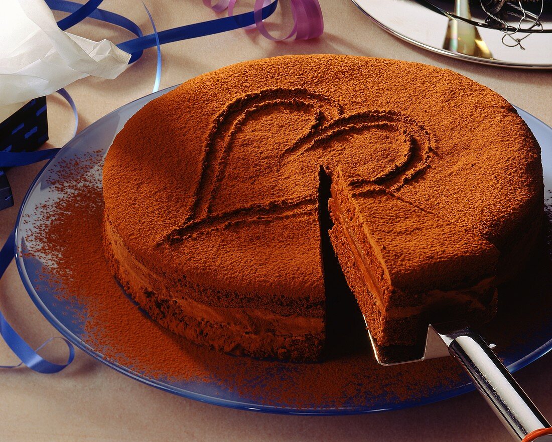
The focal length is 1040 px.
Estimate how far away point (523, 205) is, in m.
0.518
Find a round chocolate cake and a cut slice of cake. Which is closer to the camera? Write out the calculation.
Round chocolate cake: at (312, 177), depth: about 54.3 cm
Cut slice of cake: at (408, 263), depth: about 48.7 cm
Comparison: 48.7 < 54.3
Closer to the camera: cut slice of cake
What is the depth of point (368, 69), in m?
0.603
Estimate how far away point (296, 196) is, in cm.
53.2
